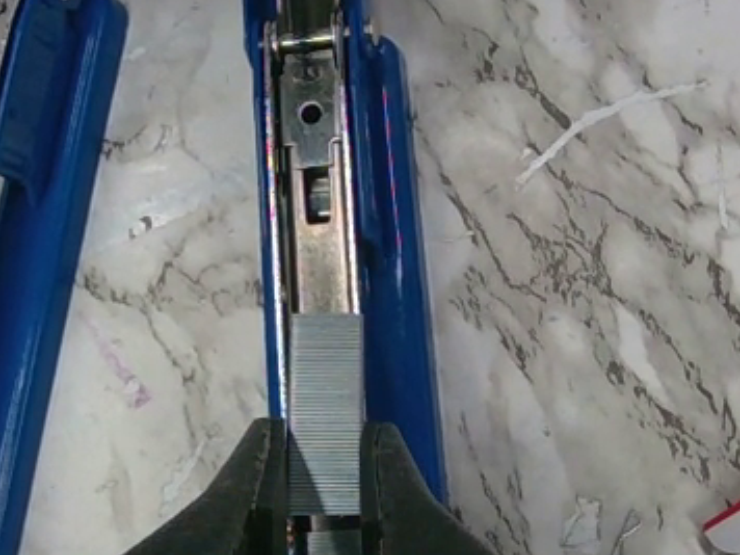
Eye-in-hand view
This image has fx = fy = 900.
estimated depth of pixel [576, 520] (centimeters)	18.1
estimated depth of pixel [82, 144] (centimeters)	20.3
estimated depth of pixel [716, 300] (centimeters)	18.1
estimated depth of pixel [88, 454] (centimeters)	20.1
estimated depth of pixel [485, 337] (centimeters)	18.8
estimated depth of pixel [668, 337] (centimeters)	18.2
